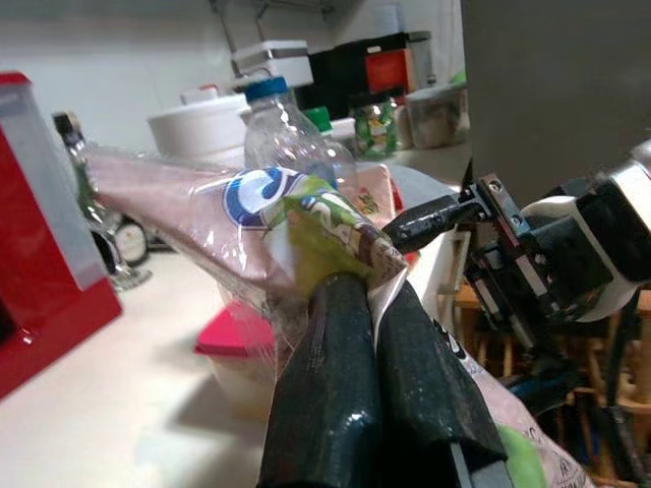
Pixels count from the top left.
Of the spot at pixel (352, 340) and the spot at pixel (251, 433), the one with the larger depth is the spot at pixel (251, 433).
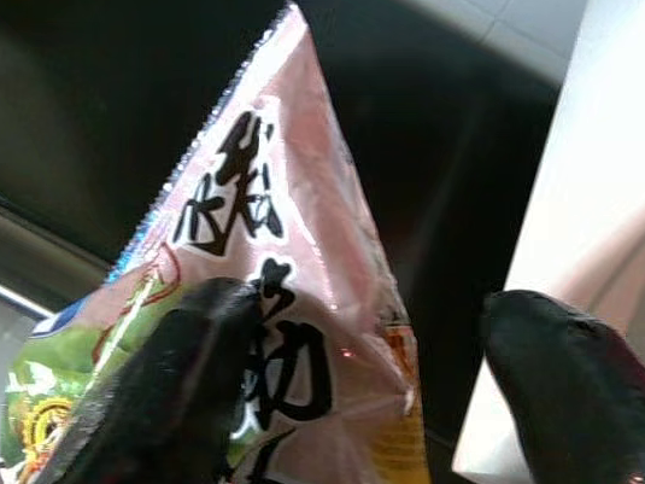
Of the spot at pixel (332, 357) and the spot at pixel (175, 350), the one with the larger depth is the spot at pixel (332, 357).
